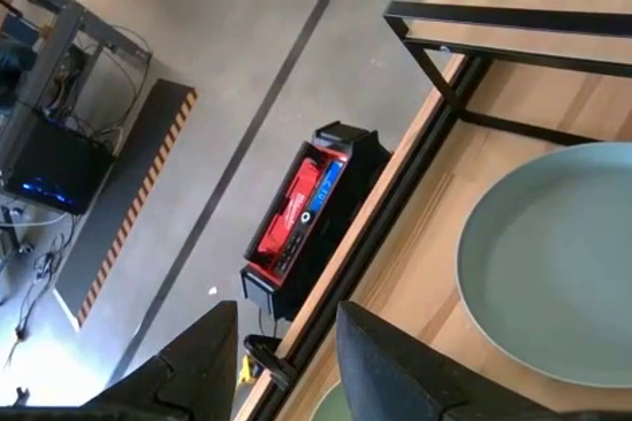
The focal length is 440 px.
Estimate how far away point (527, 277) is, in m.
0.366
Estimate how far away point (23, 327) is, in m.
3.071
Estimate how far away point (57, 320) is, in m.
2.776
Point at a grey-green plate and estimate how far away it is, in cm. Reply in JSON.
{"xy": [568, 257], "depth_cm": 35.2}
